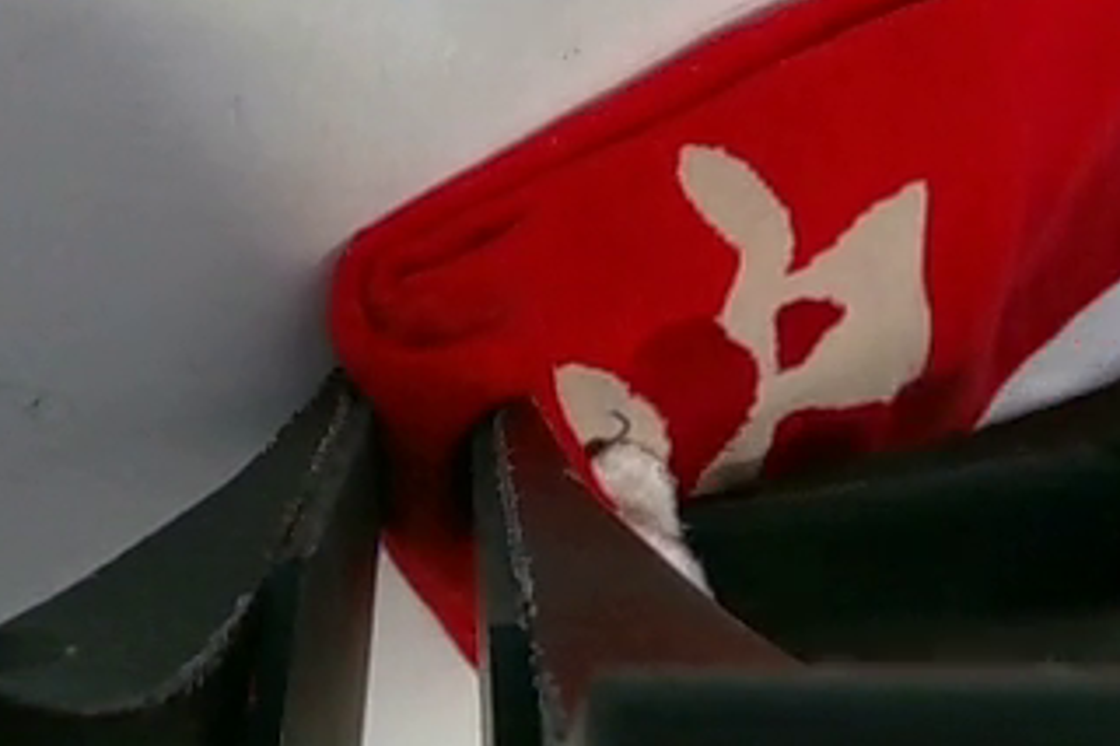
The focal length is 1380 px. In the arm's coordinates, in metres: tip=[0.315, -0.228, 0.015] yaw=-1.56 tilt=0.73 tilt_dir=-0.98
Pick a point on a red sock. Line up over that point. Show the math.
Red sock: pixel (792, 246)
Going straight down, the gripper lands at: (410, 385)
Offset right in the image ~ 0.053 m
Offset up in the image ~ 0.003 m
Image right, in the arm's axes = (cos(yaw), sin(yaw)) = (cos(-1.56), sin(-1.56)) = (0.011, -1.000)
Image up, in the arm's axes = (-sin(yaw), cos(yaw)) = (1.000, 0.011)
Move = offset right * image right + offset up * image up = 0.053 * (0.011, -1.000) + 0.003 * (1.000, 0.011) = (0.004, -0.053) m
Goal = tip + move = (0.315, -0.228) + (0.004, -0.053) = (0.319, -0.281) m
Length of the move = sqrt(0.004**2 + (-0.053)**2) = 0.053 m
Lined up before moving (within 0.02 m)? 0.053 >= 0.02, so no
